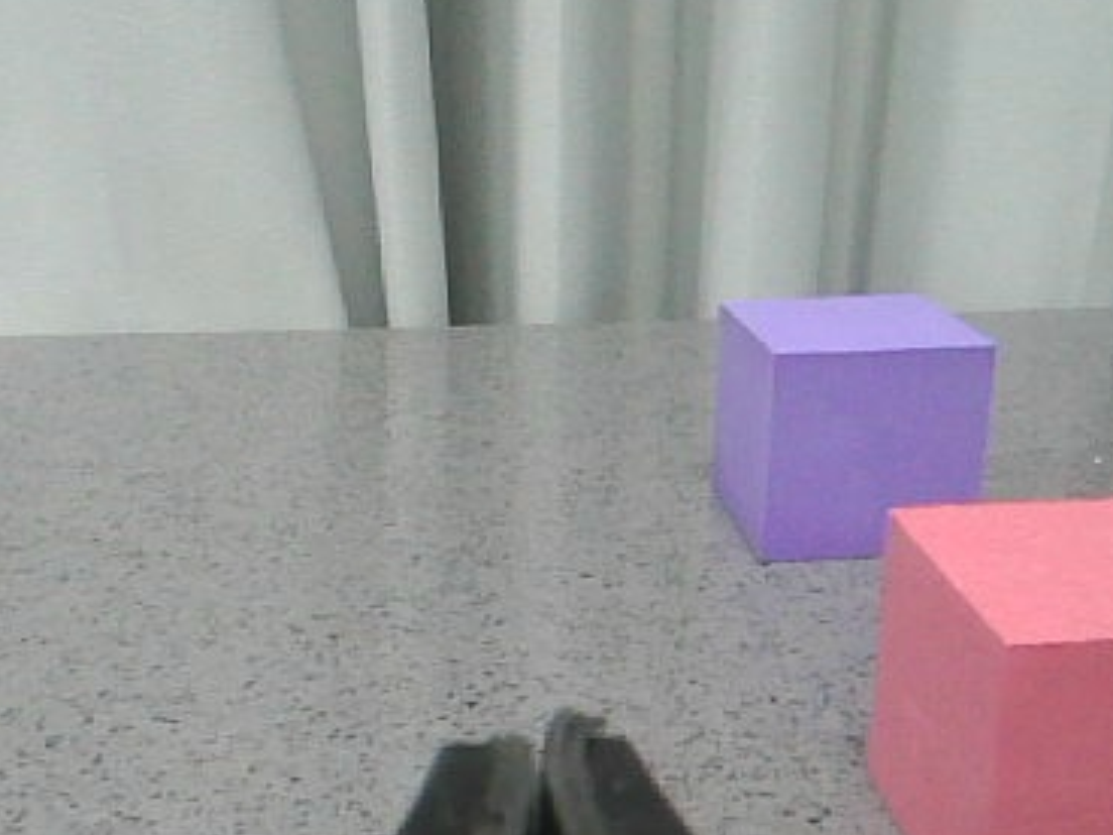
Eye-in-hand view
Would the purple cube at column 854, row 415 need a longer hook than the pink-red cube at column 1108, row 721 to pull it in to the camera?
yes

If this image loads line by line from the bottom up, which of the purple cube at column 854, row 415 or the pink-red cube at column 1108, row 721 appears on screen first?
the pink-red cube

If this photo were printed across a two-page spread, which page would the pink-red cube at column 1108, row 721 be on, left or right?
right

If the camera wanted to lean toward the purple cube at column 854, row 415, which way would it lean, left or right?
right

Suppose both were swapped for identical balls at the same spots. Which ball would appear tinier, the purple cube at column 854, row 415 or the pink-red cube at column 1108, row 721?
the purple cube

